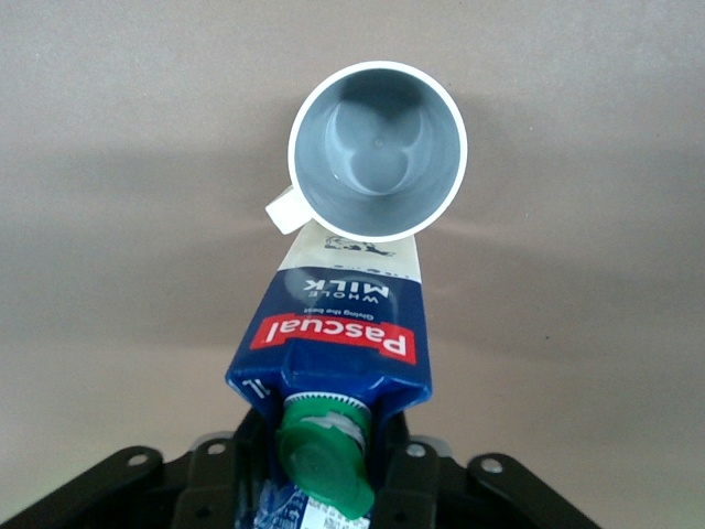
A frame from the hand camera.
- Which is the far one, the spot at column 50, row 269 or the spot at column 570, row 108?
[A] the spot at column 50, row 269
[B] the spot at column 570, row 108
- A
- Which is the far one, the spot at column 378, row 255 or the spot at column 682, row 259?
[A] the spot at column 682, row 259
[B] the spot at column 378, row 255
- A
- Which is the far one, the spot at column 598, row 371 or the spot at column 470, row 184?
[A] the spot at column 470, row 184
[B] the spot at column 598, row 371
- B
- The spot at column 125, row 51 is how far from the camera?
[A] 27.5 centimetres
[B] 4.5 centimetres
[C] 8.2 centimetres
[D] 15.0 centimetres
- A
- Between the spot at column 470, row 184 and the spot at column 682, row 259, how far is it?
[A] 7.5 centimetres
[B] 3.5 centimetres
[C] 16.1 centimetres
- C
